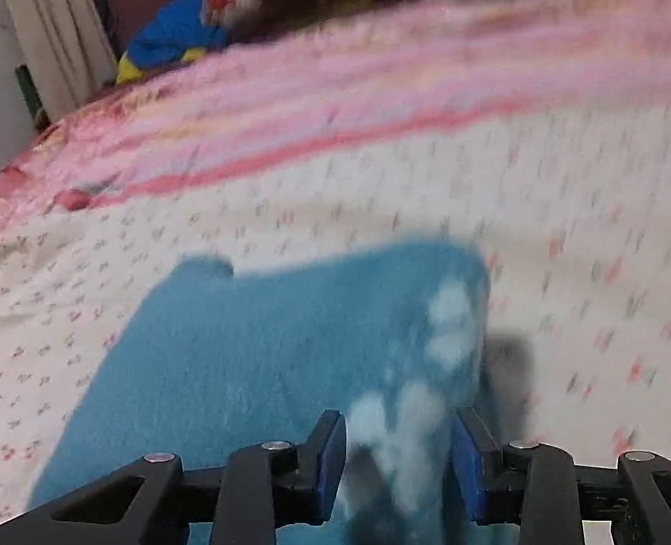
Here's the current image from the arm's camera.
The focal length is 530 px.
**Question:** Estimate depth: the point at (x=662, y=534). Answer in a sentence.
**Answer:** In this image, the depth of the point at (x=662, y=534) is roughly 2.2 in.

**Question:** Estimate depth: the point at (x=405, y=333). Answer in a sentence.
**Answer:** In this image, the depth of the point at (x=405, y=333) is roughly 7.6 in.

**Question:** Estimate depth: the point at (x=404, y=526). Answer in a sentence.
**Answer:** In this image, the depth of the point at (x=404, y=526) is roughly 5.3 in.

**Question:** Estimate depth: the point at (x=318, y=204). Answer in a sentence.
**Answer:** In this image, the depth of the point at (x=318, y=204) is roughly 18.0 in.

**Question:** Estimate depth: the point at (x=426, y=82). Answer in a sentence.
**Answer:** In this image, the depth of the point at (x=426, y=82) is roughly 24.6 in.

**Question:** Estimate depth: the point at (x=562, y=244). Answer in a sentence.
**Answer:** In this image, the depth of the point at (x=562, y=244) is roughly 13.2 in.

